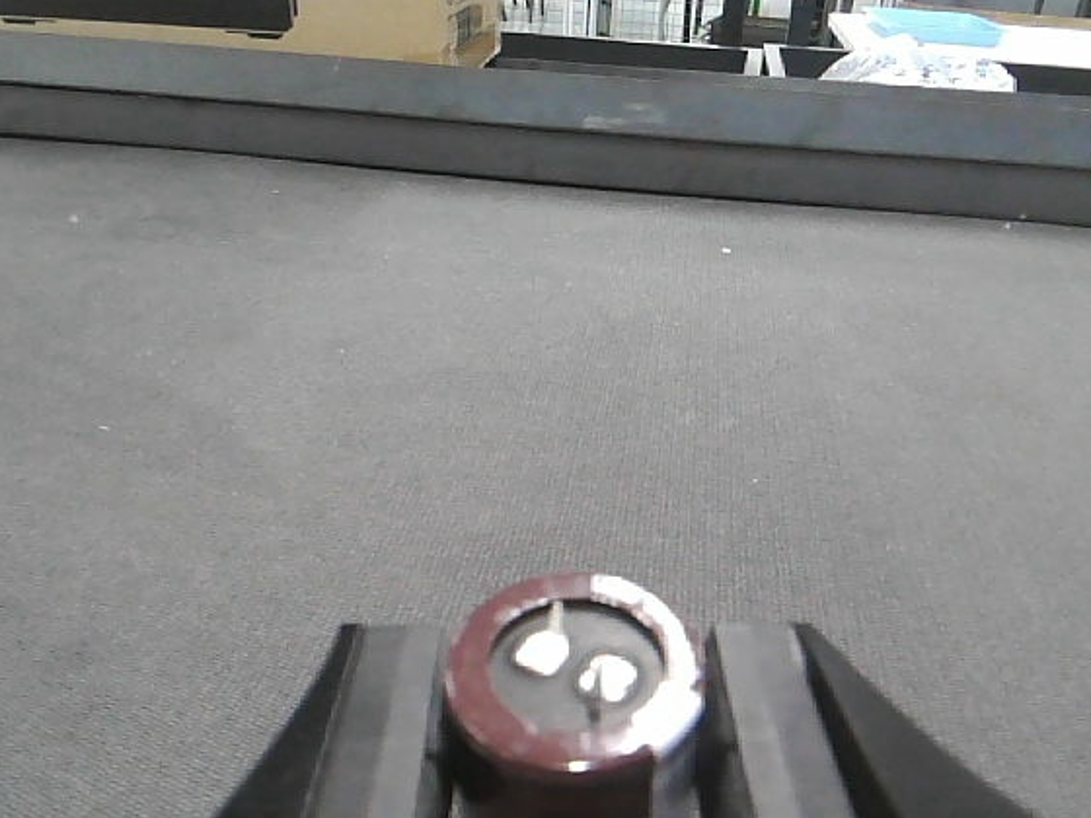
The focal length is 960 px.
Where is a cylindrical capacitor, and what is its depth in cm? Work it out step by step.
Position in the image: (571, 676)
Endpoints: (456, 751), (692, 751)
Apparent size = 692 - 456 = 236 px
Actual size ≈ 2.3 cm
Depth = focal length * actual size / apparent size = 960 * 2.3 / 236 = 9.4 cm
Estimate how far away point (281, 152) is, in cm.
73.4
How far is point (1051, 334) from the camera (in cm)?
52.6
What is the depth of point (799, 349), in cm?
49.5
